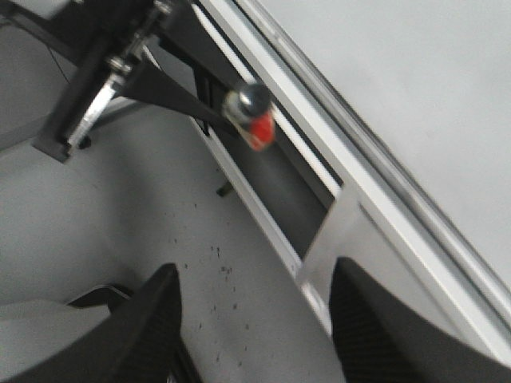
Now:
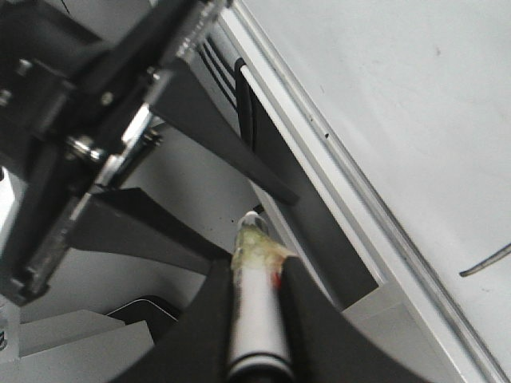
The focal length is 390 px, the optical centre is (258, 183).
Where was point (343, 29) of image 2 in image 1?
out of view
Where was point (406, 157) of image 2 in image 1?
[350, 18]
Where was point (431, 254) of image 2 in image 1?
[379, 123]
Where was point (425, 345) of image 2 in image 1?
[381, 244]
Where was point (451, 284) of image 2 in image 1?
[399, 148]
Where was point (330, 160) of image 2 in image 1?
[282, 73]
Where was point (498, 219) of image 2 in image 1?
[435, 40]
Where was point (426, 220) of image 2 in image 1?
[373, 84]
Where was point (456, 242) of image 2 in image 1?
[400, 93]
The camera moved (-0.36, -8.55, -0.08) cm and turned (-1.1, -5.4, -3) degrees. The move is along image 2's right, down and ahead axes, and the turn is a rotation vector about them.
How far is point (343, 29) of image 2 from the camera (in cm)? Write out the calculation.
Match in image 1: out of view, so can't triangulate
Estimated depth: about 23.5 cm
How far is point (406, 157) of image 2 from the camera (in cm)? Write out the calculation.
Match in image 1: (350, 18)
Lens distortion: small
Corrected for the turn = (350, 18) rotated by (1.1, 5.4, 3) degrees = (400, 10)
Disparity in y = 10 - 157 = -147 px
Pixels from centre = 10 - 183 = -173 px
Depth = (focal length * move down - pixels from centre * move ahead) / disparity = (390 * (-8.55) - (-173) * (-0.08)) / (-147) = (-3334.5 - 13.84) / (-147) = -3348.34 / (-147) = 22.8 cm
